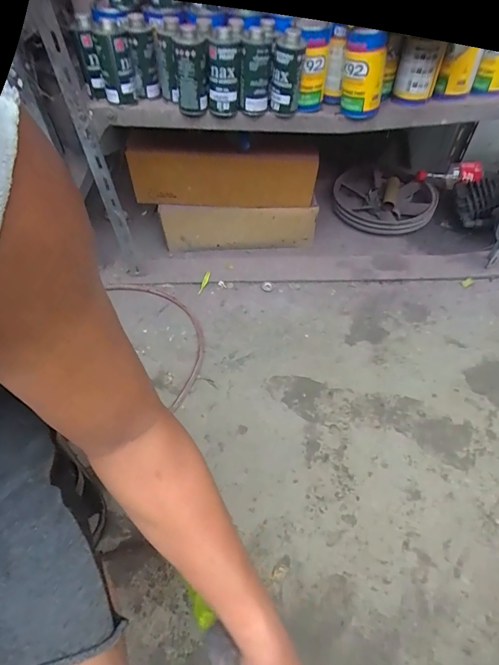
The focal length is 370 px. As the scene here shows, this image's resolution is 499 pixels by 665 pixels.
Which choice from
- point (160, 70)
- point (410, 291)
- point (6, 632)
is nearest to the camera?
point (6, 632)

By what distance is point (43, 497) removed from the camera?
36.5 centimetres

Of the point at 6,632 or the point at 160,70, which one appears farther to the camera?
the point at 160,70

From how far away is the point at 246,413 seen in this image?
2.564 feet

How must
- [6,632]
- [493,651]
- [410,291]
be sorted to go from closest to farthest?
1. [6,632]
2. [493,651]
3. [410,291]

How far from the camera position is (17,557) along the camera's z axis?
31.4cm

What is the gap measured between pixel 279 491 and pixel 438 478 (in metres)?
0.302

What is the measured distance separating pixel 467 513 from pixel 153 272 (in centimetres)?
86.8

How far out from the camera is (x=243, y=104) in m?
0.658

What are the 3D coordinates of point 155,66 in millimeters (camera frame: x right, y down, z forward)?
(-168, -475, 662)

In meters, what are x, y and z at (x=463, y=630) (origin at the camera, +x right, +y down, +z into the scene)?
(0.320, 0.446, 0.556)

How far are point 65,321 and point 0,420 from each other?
22.3 centimetres

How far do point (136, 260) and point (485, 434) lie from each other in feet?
2.952

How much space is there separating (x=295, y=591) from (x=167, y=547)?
13.65 inches

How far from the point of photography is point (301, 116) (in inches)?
26.99

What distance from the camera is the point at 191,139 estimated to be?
73.2 cm

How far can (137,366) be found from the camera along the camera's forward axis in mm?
337

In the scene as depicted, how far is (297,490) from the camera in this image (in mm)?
684

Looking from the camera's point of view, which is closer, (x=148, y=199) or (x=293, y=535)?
(x=293, y=535)

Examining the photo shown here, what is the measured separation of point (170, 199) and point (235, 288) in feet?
0.935

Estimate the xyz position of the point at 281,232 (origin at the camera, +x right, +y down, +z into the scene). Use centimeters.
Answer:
(8.9, -28.1, 104.3)

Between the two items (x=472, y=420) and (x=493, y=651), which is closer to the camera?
(x=493, y=651)

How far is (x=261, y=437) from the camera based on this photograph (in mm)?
749
